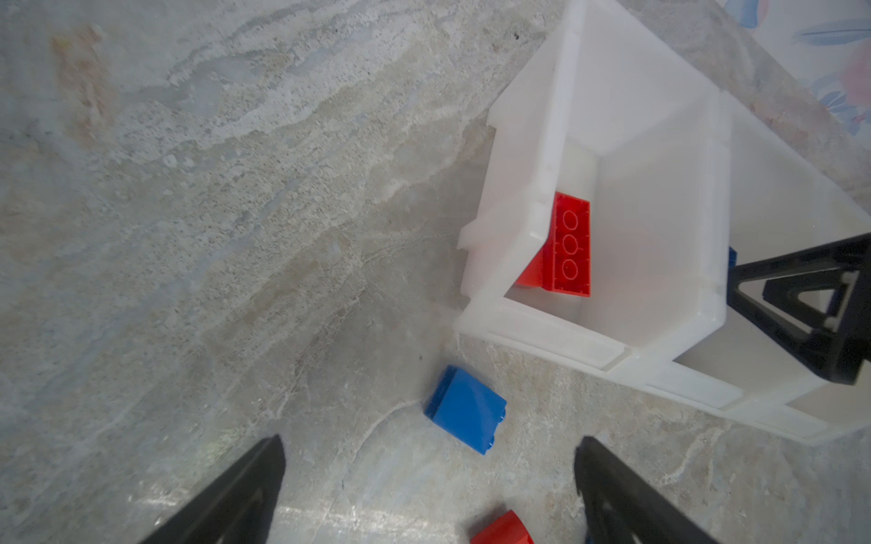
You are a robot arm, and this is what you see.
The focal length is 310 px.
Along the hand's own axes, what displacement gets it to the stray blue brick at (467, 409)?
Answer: 2.1 cm to the right / 5.2 cm down / 5.9 cm forward
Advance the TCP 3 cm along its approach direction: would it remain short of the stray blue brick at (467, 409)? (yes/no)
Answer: yes
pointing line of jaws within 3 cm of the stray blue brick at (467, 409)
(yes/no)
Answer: no
